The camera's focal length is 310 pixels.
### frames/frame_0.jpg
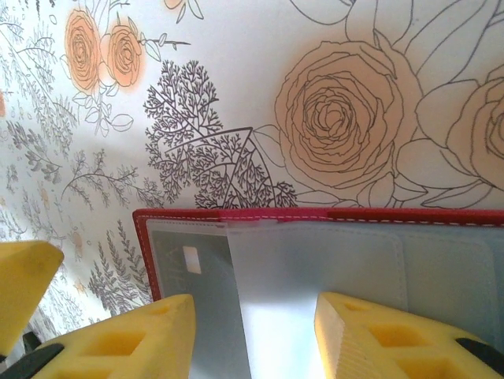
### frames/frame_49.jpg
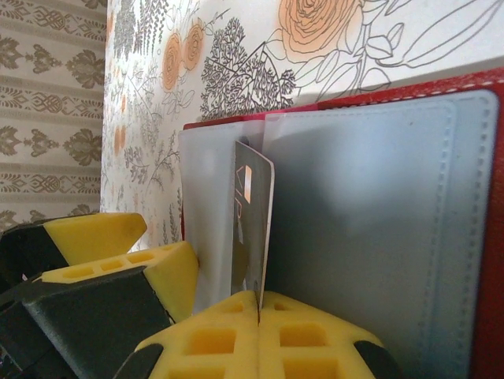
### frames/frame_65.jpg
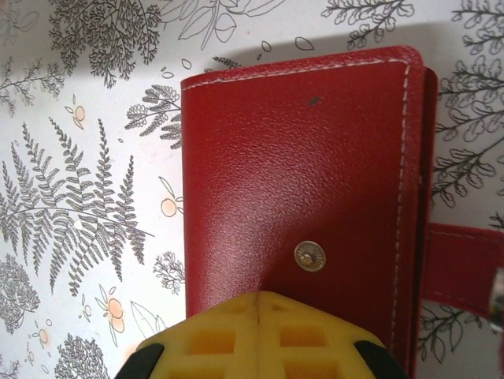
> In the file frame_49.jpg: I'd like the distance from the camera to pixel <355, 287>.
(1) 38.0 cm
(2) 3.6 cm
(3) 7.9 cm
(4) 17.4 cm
(3)
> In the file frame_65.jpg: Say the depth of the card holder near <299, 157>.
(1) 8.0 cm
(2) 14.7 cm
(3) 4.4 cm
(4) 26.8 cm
(1)
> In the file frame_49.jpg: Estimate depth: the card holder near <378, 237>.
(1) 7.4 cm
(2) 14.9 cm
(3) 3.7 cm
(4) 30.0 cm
(1)
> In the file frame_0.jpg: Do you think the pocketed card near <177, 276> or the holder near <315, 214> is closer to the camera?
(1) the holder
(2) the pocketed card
(1)
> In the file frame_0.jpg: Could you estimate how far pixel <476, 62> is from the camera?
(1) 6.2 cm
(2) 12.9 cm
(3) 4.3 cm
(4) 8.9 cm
(1)
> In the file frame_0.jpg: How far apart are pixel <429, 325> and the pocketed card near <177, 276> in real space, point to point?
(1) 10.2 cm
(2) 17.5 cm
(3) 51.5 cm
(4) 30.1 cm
(1)
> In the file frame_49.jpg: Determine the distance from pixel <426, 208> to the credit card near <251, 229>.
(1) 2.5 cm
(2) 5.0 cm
(2)
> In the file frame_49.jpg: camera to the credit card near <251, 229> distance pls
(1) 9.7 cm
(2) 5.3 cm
(1)
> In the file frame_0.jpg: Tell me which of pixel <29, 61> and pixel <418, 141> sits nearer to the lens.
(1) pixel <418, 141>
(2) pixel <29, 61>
(1)
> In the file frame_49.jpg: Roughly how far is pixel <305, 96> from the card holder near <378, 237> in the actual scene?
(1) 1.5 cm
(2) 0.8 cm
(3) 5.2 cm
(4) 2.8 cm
(3)
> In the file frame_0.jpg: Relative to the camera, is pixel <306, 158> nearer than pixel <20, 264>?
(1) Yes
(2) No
(1)
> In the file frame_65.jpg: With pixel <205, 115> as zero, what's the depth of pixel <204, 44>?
2.1 cm
